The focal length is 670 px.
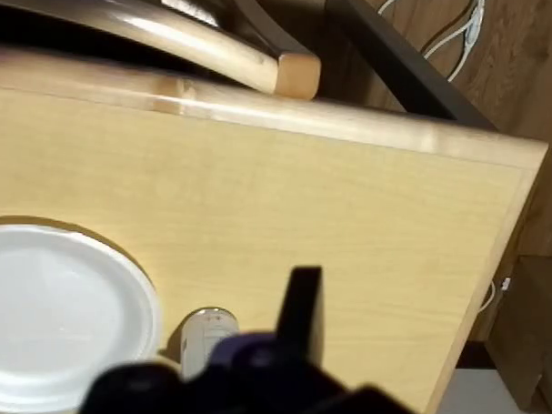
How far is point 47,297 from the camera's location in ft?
2.116

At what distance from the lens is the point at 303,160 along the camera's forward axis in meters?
0.617

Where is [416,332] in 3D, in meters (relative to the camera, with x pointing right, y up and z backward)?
(0.162, -0.145, -0.753)

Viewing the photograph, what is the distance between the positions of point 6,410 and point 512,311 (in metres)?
1.417

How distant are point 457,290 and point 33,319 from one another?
432mm

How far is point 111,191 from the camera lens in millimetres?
607

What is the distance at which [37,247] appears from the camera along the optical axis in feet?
2.008

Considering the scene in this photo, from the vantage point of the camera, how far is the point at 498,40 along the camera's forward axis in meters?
1.438

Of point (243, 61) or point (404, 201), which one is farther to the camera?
point (404, 201)

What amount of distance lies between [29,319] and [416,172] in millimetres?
387

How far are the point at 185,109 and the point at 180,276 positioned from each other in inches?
6.70

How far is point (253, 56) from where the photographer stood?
0.465 metres

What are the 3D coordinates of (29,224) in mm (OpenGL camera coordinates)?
(-204, -15, -600)

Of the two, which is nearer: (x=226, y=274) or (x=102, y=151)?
(x=102, y=151)

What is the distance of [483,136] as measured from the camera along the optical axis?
64.0cm

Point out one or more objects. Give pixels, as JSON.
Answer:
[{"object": "bottle", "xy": [206, 334]}]

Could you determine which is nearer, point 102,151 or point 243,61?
point 243,61

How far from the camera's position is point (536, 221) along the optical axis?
1717 mm
